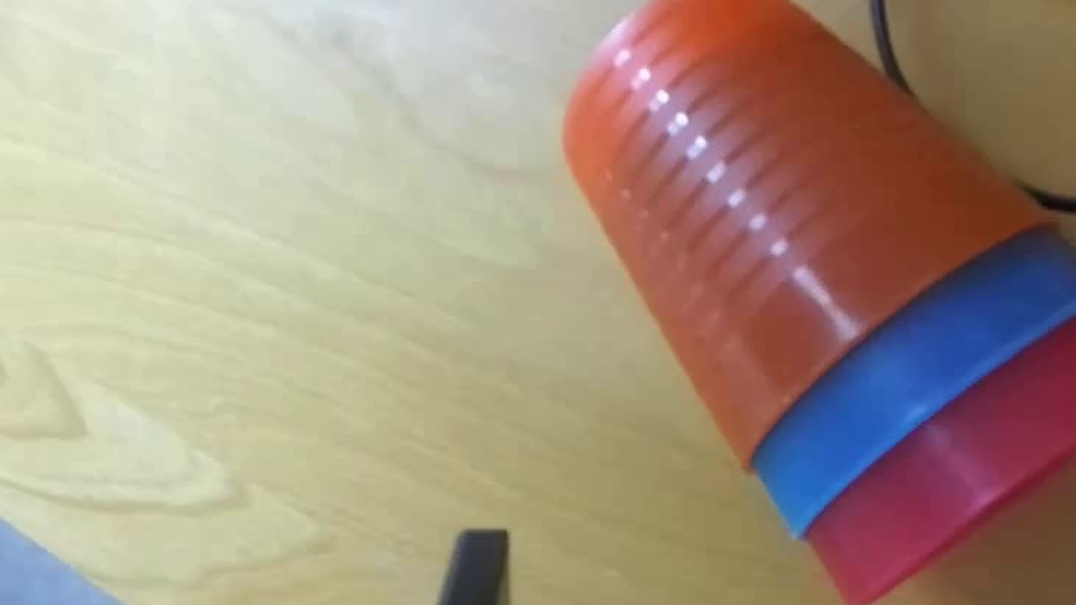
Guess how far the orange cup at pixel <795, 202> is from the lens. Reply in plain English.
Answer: In this image, the depth of the orange cup at pixel <795, 202> is roughly 19.1 cm.
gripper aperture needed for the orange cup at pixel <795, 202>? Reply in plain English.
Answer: The width of the orange cup at pixel <795, 202> is 6.0 cm.
